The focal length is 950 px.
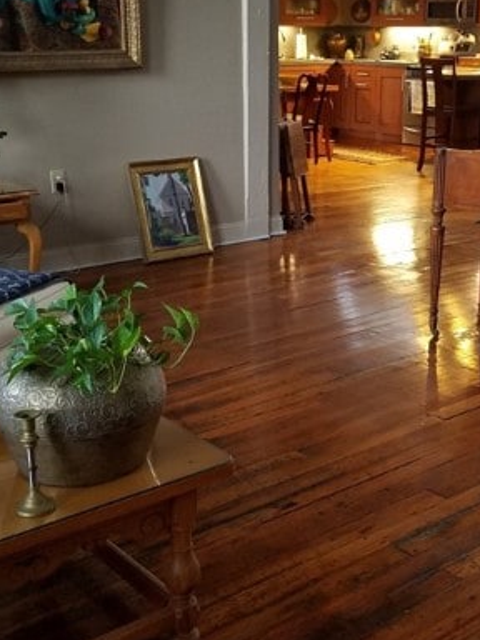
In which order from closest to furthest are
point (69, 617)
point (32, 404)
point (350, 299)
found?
point (32, 404), point (69, 617), point (350, 299)

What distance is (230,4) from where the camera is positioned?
5.73 m

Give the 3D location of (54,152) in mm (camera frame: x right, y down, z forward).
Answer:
(-991, -898, 5279)

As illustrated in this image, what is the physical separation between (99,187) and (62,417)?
3.79 metres

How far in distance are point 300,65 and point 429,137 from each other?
2184 mm

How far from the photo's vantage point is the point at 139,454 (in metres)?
1.97

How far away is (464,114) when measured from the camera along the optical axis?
892 cm

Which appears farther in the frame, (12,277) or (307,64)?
(307,64)

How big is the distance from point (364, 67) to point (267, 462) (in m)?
8.24

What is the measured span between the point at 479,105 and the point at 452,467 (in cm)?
658

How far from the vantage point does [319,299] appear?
483cm

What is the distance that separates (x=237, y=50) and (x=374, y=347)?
8.24 feet

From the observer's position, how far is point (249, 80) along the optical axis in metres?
5.87

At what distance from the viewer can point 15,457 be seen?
1900 millimetres

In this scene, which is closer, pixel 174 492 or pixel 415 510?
pixel 174 492

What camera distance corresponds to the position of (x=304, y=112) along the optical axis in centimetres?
931

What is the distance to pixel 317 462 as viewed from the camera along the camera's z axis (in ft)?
9.92

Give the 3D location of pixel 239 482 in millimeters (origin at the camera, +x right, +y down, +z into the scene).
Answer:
(-1, 500, 2916)

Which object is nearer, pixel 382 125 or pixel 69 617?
pixel 69 617

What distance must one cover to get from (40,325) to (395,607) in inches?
43.0

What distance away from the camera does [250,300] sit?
15.8 ft

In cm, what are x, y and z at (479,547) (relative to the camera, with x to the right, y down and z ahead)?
(65, 62, 250)

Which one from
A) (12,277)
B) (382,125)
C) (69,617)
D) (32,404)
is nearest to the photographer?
(32,404)
